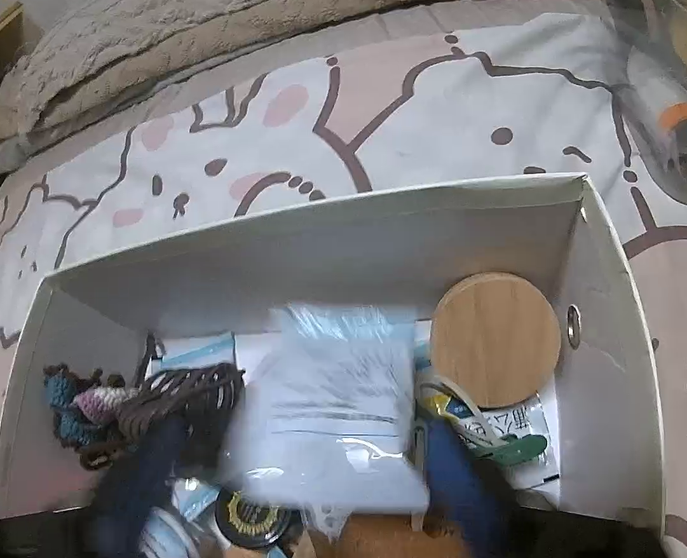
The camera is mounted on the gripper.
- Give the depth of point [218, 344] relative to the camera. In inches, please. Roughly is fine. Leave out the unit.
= 10
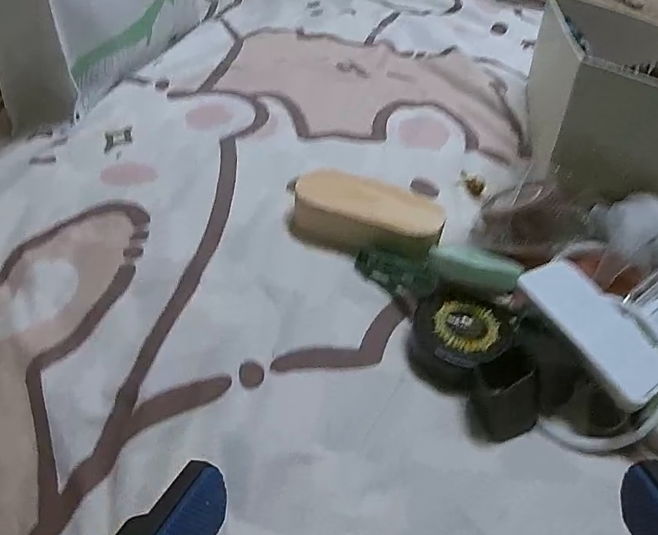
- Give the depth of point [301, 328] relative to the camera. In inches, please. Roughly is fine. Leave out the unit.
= 9
